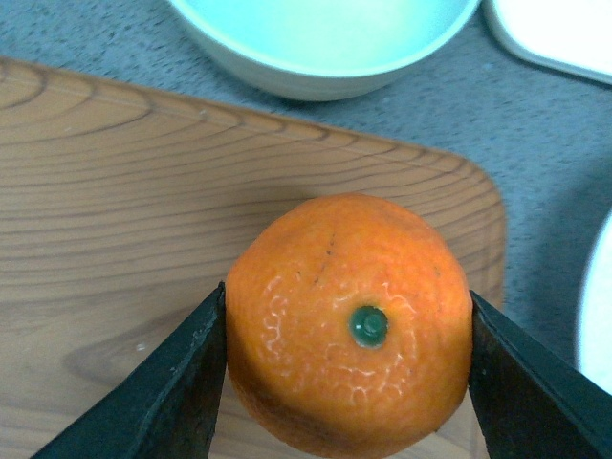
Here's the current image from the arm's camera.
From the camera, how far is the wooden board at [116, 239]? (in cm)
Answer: 15.3 cm
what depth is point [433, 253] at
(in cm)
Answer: 8.9 cm
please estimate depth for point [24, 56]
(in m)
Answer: 0.172 m
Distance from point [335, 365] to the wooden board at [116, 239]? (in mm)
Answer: 114 mm
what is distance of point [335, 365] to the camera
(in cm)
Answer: 7.8 cm
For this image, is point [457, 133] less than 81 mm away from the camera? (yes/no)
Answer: no
